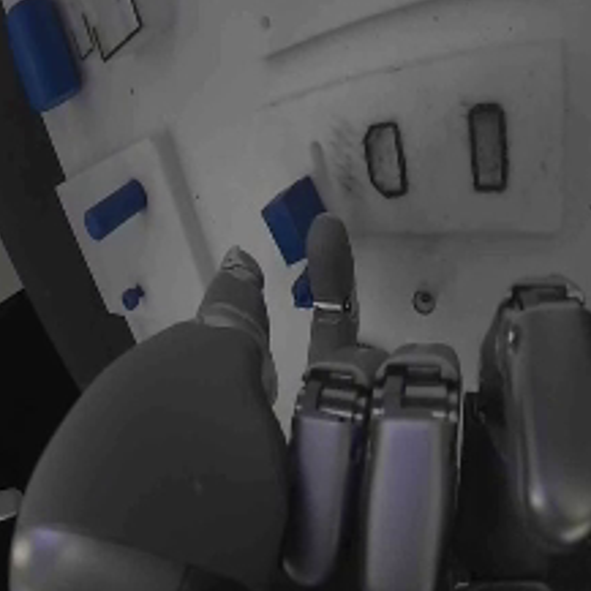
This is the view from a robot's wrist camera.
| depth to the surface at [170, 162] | 197 mm |
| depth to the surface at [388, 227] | 150 mm |
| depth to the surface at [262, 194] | 174 mm |
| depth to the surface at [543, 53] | 91 mm |
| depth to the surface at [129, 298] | 260 mm |
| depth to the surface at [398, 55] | 121 mm |
